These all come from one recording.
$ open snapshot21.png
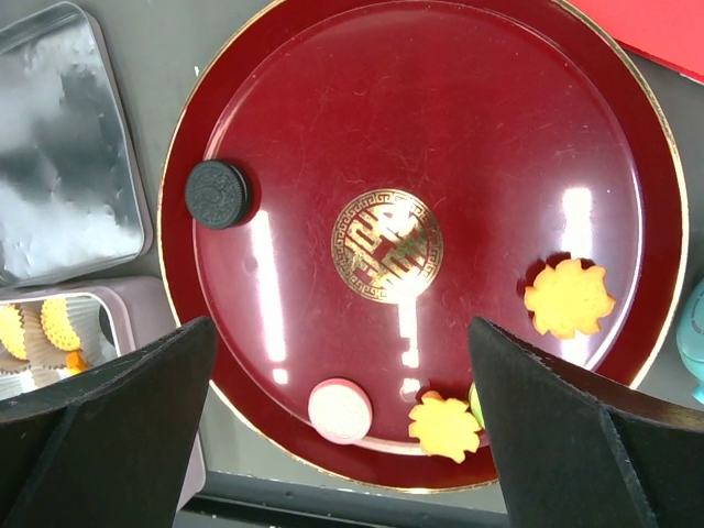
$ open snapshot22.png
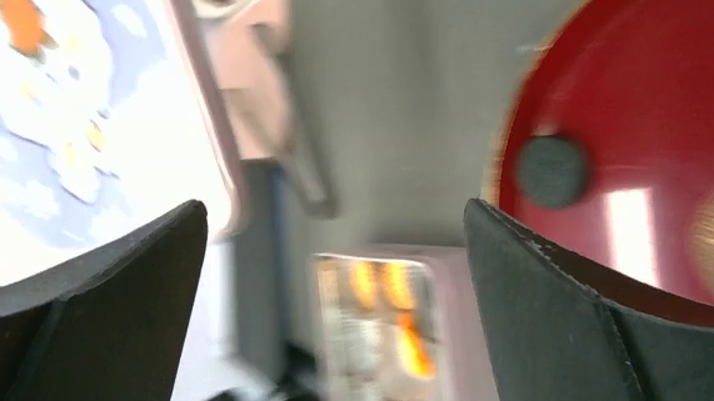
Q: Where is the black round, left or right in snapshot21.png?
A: Left.
